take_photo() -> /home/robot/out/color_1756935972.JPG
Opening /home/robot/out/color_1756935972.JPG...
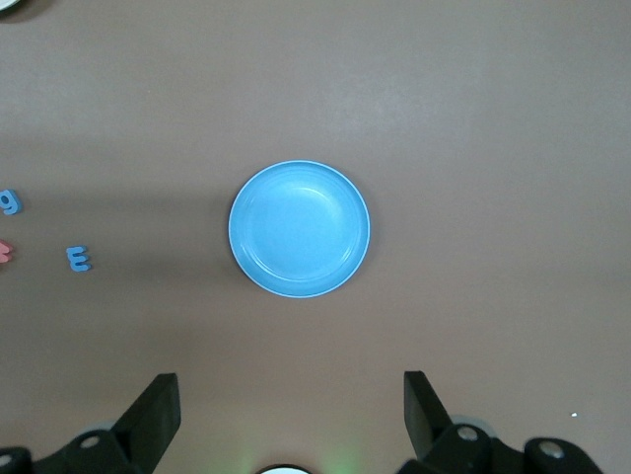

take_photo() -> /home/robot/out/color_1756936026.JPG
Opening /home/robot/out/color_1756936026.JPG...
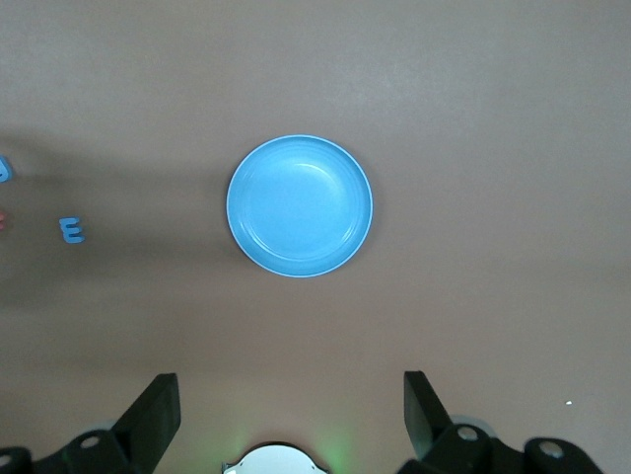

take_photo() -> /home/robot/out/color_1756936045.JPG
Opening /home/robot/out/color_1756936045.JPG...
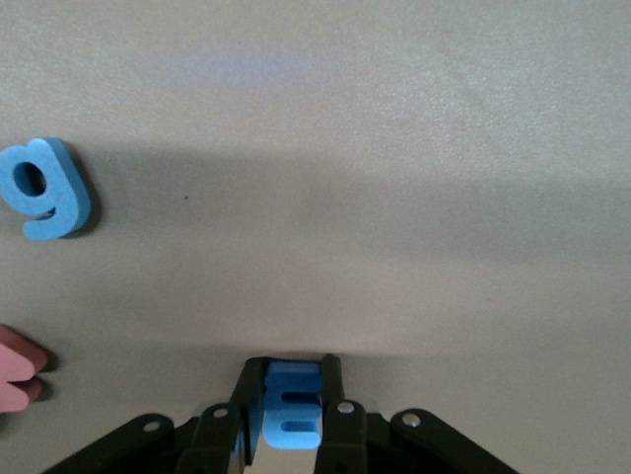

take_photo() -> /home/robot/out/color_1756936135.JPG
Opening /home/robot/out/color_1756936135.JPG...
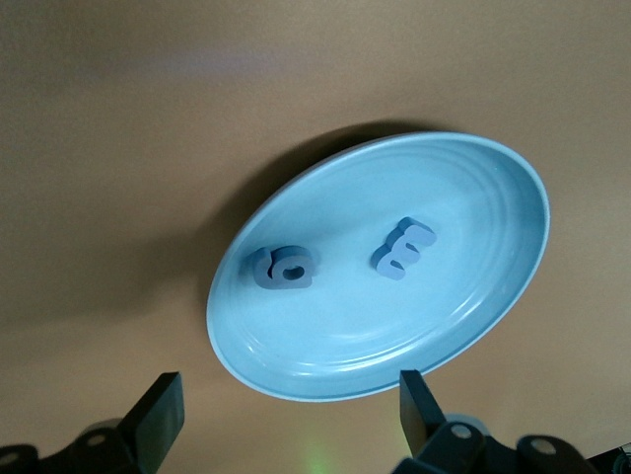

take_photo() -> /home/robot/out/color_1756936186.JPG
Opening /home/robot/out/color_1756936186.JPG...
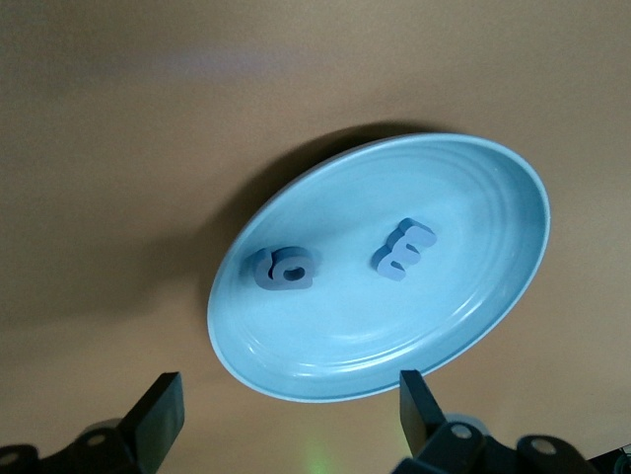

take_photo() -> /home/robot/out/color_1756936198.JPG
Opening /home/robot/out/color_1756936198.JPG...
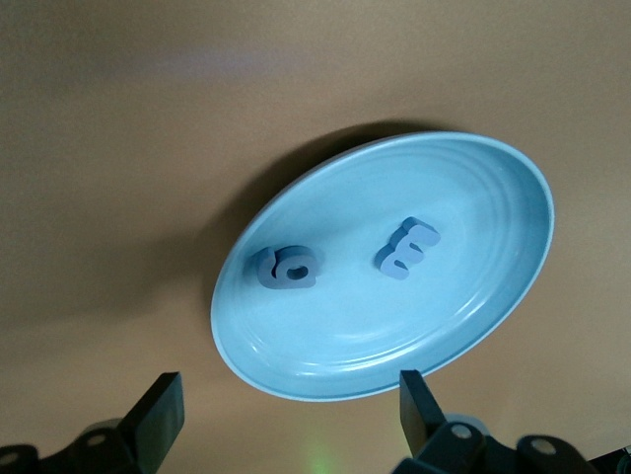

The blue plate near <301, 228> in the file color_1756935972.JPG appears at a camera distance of 55.1 centimetres.
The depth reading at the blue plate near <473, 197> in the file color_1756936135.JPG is 20.9 centimetres.
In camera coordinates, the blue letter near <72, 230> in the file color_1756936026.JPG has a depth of 53.6 centimetres.
